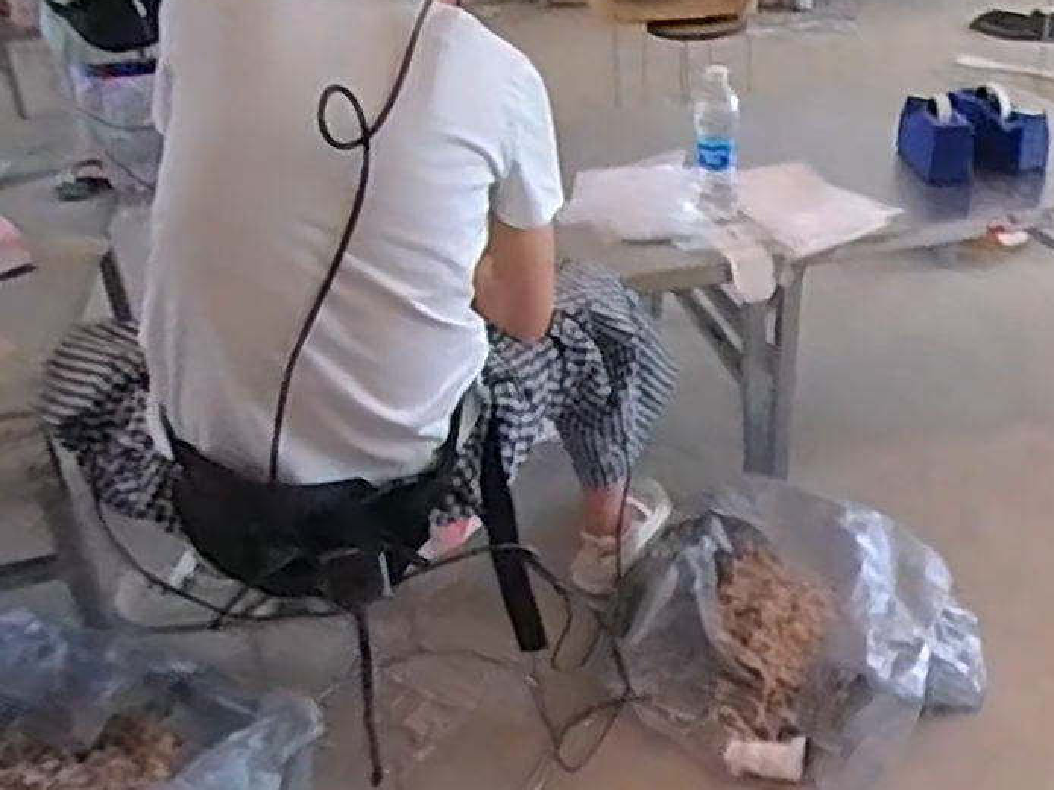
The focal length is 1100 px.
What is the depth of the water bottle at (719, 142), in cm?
163.3
